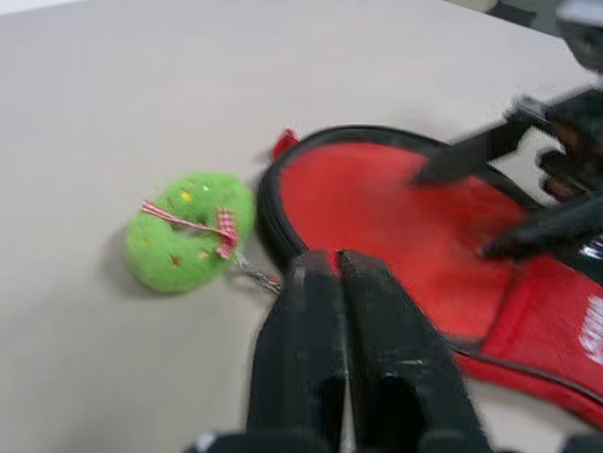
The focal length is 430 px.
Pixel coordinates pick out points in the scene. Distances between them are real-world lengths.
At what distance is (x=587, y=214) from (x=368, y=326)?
159 mm

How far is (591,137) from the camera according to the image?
19.4 centimetres

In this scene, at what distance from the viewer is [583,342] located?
191 millimetres

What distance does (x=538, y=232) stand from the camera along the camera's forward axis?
18.2 centimetres

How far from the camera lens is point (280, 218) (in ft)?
0.707

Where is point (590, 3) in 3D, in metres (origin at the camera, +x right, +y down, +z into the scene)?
(0.115, -0.089, 0.170)

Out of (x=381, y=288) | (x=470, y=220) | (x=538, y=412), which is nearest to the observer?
(x=381, y=288)

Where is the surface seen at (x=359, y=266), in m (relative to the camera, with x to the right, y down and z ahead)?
(0.011, 0.008, 0.084)

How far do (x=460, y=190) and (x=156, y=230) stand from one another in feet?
0.582

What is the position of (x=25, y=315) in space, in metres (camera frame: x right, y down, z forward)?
(-0.116, 0.037, 0.176)

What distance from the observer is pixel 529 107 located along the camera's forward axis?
0.752 feet

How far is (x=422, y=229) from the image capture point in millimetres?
234

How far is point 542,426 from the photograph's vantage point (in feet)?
0.585

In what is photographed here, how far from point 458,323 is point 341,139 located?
0.142 m

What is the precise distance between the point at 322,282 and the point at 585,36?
0.177 metres

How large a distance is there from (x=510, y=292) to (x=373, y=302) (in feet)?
0.540

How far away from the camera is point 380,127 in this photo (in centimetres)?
29.4

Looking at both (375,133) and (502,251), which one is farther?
(375,133)

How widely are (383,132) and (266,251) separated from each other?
12.9cm

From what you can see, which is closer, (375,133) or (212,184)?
(212,184)

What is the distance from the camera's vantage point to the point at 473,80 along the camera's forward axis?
0.439 meters

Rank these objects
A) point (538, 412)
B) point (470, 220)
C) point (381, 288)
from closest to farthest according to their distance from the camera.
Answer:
point (381, 288)
point (538, 412)
point (470, 220)

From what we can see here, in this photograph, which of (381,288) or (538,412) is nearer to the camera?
(381,288)
